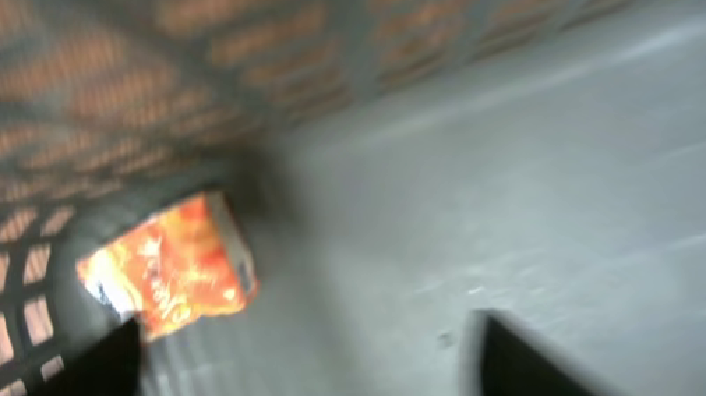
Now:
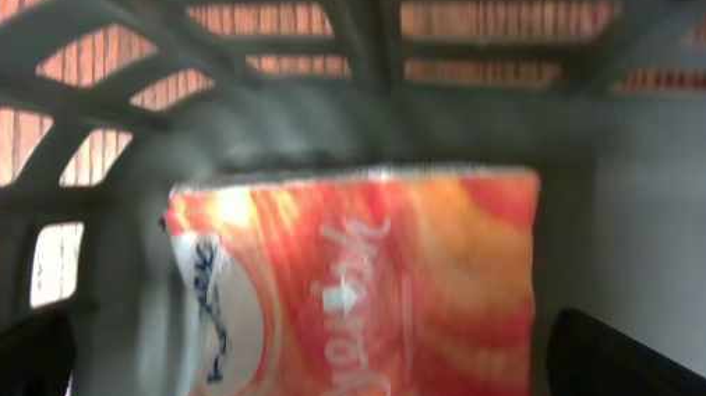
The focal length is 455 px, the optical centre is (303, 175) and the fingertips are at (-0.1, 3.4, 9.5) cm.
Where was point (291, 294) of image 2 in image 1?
[135, 283]
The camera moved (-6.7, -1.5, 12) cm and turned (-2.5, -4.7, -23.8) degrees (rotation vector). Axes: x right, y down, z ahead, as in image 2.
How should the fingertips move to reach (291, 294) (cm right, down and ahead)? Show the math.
In image 1: (135, 283)
Lens distortion: small
Without the rotation = (135, 283) rotated by (2.5, 4.7, 23.8) degrees = (152, 193)
Disparity in x = 152 − 291 = -139 px
Pixels from centre = 152 − 303 = -151 px
Depth = (focal length × move right − pixels from centre × move ahead) / disparity = (455 × (-6.7) − (-151) × 12) / (-139) = (-3048.5 − (-1812)) / (-139) = -1236.5 / (-139) = 8.9 cm
Right of the camera = (x − centre x) × depth / focal length = (291 − 303) × 8.9 / 455 = -0.2 cm
Down from the camera = (y − centre y) × depth / focal length = (294 − 175) × 8.9 / 455 = 2.3 cm
Offset = (right, down, depth) − fingertips = (-0.2, 2.3, 8.9) − (-0.1, 3.4, 9.5) = (-0.1, -1.1, -0.6) cm
Between the fingers? maybe
